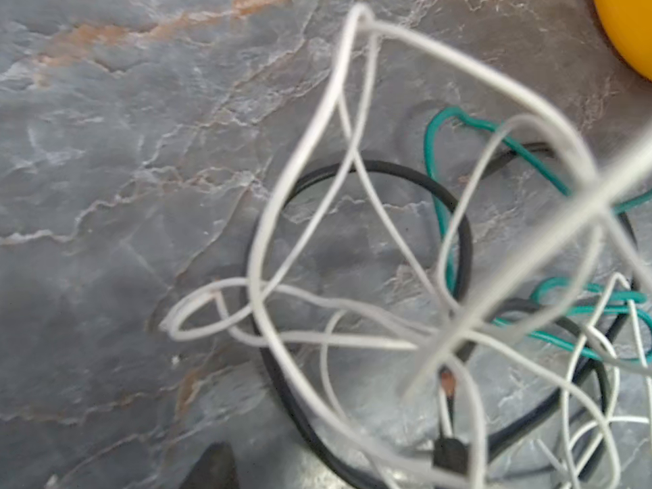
Prompt: What is the Euclidean distance between the point at (460, 107) and the point at (534, 236) in centimeters? Leave out the unit.
Response: 5.1

Prompt: What is the Euclidean distance between the point at (535, 311) and the point at (203, 317) in centimeters? Leave out the unit.
Response: 11.1

Prompt: What is the Euclidean distance between the point at (78, 253) and the point at (235, 299) in centimeters? Leave out the unit.
Response: 4.0

Prompt: Depth-wise, which is further back, the point at (460, 107) or the point at (216, 138)?
Response: point at (460, 107)

Prompt: For this image, is the point at (534, 236) less than 10 cm away from the camera?
Response: No.

Prompt: Verify: the point at (235, 299) has smaller depth from the camera than the point at (535, 311).
Response: Yes.

